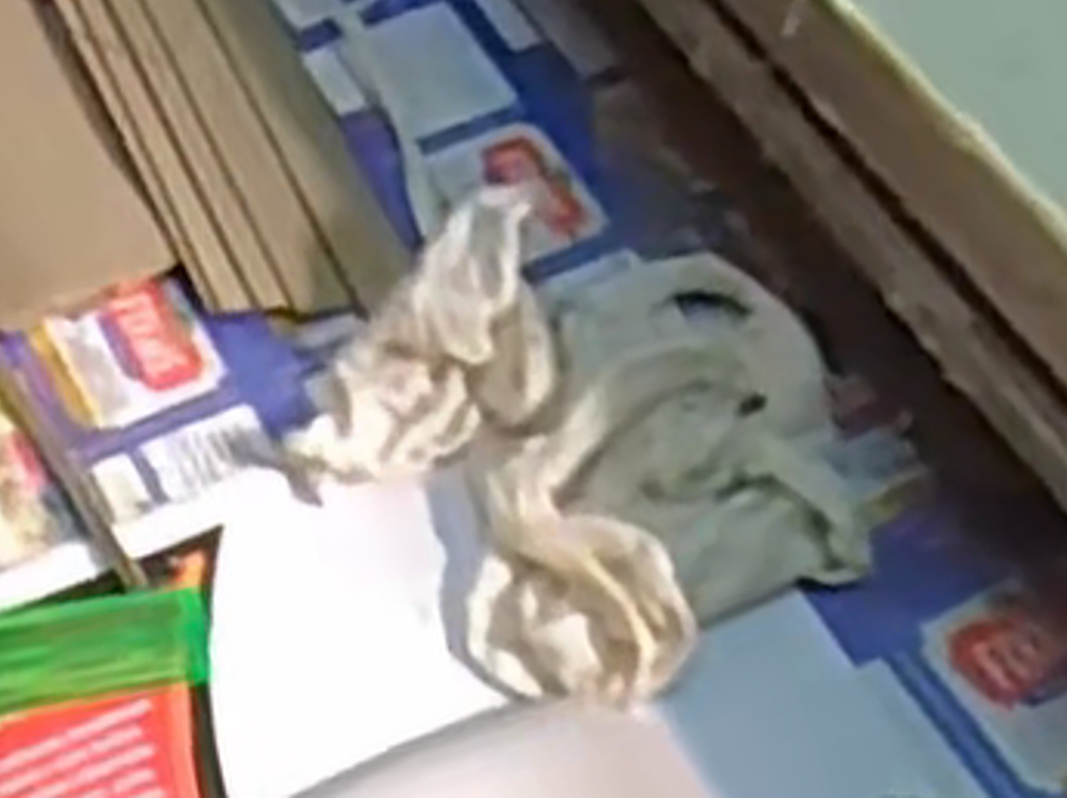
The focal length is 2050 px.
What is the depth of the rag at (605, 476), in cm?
50.3
